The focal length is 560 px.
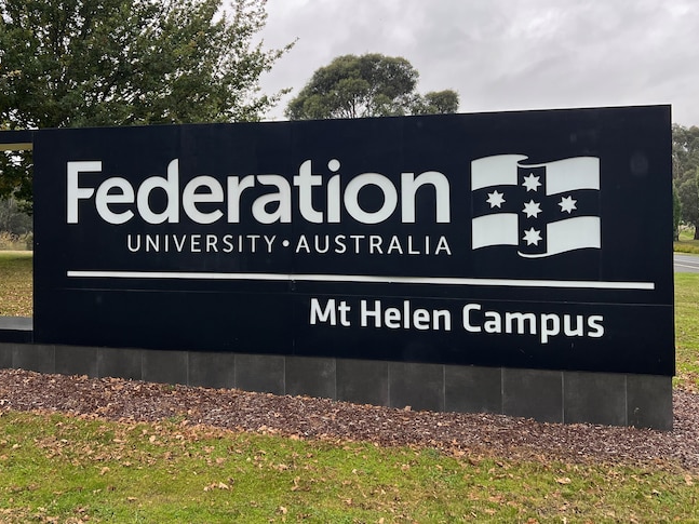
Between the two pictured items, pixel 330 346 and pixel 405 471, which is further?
pixel 330 346

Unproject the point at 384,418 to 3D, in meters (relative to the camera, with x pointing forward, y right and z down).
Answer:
(5.66, 0.34, 1.56)

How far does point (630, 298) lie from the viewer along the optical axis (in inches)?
218

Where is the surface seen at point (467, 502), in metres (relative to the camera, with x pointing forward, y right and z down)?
(3.99, 0.82, 1.68)

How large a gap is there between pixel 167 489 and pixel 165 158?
3884 mm

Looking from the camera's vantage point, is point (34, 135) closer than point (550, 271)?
No

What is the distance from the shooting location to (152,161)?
6.51 meters

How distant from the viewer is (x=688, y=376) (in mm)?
7756

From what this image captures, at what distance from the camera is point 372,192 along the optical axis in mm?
6048

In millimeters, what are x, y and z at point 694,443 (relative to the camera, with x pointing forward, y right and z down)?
(5218, 3062, 1617)

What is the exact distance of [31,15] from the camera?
16.6m

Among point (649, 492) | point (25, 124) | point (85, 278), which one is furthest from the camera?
point (25, 124)

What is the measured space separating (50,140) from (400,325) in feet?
15.7

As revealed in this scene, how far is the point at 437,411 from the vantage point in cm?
593

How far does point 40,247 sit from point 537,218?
5.78 m

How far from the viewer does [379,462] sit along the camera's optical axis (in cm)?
458

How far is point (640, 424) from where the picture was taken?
18.2 ft

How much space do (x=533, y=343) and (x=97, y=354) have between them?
5.00m

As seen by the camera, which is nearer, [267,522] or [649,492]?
[267,522]

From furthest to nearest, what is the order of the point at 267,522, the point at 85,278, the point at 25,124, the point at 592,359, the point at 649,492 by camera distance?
the point at 25,124
the point at 85,278
the point at 592,359
the point at 649,492
the point at 267,522

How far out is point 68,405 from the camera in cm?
573

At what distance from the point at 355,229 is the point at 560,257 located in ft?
6.75

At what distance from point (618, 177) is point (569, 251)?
818 mm
